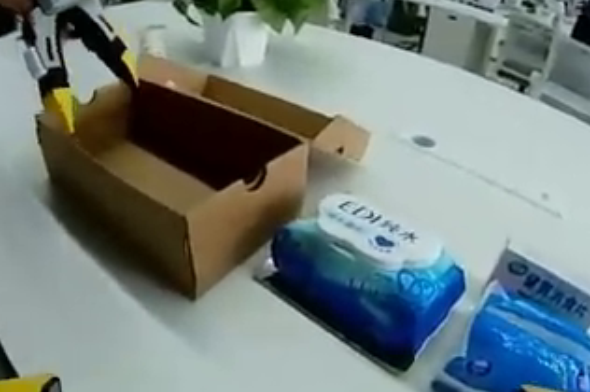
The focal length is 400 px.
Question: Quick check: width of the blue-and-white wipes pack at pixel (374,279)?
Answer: ~10.0 cm

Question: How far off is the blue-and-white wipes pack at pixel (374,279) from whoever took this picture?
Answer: ~27.5 cm

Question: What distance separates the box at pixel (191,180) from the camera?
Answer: ~45.1 cm

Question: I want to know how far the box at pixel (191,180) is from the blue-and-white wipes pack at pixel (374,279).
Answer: ~26.2 cm

